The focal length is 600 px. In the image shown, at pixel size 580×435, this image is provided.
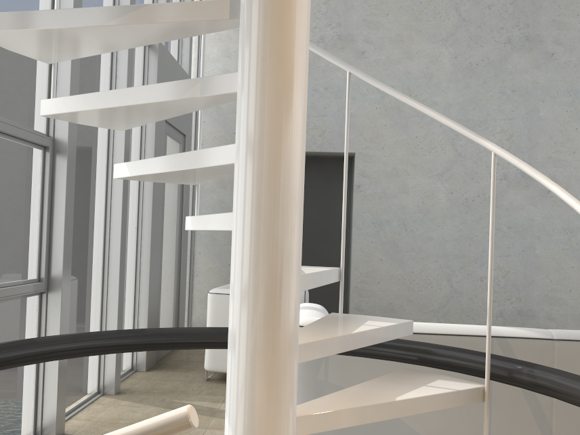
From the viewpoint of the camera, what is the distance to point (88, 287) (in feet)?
12.6

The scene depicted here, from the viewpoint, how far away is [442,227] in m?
6.69

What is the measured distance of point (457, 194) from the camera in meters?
6.69

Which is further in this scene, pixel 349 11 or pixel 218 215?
pixel 349 11

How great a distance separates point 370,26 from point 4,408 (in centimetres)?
551

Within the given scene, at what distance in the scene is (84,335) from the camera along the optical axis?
7.96 ft

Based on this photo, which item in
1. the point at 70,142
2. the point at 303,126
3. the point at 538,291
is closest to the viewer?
the point at 303,126

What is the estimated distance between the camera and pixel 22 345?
2.20 metres

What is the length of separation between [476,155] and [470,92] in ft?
2.30

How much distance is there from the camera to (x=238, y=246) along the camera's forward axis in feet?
5.36

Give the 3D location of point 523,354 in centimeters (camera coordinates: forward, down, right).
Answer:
(296, 66, 113)

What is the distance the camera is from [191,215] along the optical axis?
681cm

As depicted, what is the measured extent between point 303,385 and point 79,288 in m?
1.59

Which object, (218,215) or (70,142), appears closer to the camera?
(218,215)

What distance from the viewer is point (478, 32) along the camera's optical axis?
6743 millimetres

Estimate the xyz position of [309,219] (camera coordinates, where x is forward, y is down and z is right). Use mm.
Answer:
(7121, 20, 235)

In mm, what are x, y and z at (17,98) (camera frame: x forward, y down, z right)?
(2880, -578, -1321)

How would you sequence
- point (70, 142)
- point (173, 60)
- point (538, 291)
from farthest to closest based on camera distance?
point (538, 291) → point (173, 60) → point (70, 142)

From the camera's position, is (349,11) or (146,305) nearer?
(146,305)

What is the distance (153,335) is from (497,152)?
1594mm

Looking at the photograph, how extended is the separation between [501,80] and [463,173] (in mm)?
1100

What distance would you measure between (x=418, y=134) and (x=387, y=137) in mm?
342

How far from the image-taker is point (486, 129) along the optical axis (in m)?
6.70
